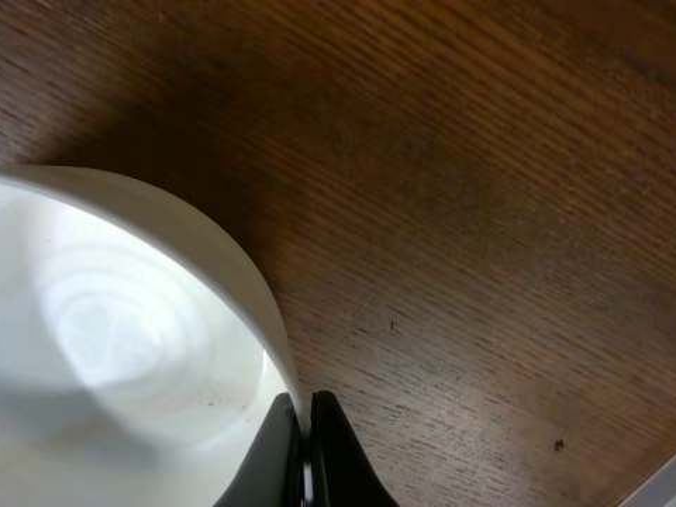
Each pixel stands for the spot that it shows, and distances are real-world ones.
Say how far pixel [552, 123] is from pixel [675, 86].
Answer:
2.6 cm
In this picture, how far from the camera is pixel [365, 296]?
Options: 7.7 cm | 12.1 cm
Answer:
12.1 cm
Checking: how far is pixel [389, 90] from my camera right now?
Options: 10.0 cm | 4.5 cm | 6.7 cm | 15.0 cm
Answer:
10.0 cm
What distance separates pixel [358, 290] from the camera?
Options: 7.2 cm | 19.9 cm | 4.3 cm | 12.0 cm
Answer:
12.0 cm
